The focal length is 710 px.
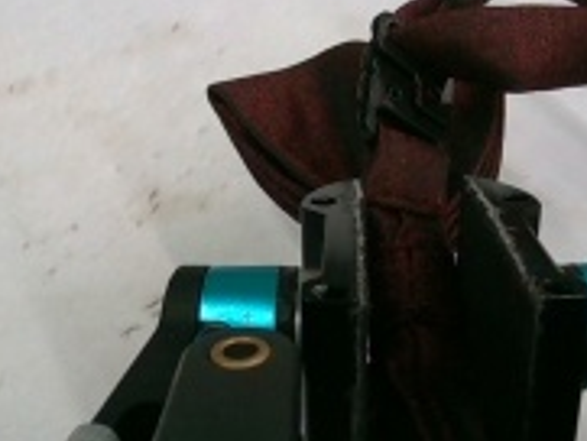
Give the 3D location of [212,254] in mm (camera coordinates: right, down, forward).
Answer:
(-20, 8, 179)

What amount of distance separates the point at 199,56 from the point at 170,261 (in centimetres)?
8.0

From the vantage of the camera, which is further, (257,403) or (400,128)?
(400,128)

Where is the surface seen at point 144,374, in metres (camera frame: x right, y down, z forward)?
(-0.016, 0.017, 0.077)

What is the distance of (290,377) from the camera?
6.5 cm

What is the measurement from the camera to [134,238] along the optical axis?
18.3 cm

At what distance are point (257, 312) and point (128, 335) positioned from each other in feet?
0.295

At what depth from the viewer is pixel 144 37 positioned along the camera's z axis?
236 mm

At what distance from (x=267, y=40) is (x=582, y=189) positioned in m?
0.110

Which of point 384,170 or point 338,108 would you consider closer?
point 384,170

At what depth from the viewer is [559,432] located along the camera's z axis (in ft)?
0.253

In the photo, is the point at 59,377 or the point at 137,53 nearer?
the point at 59,377

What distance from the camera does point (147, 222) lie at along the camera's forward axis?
18.6 cm

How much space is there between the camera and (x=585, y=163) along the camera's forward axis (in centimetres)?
19.2

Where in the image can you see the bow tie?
[562, 21]

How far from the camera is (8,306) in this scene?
0.563 feet

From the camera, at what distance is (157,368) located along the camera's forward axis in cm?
7.8
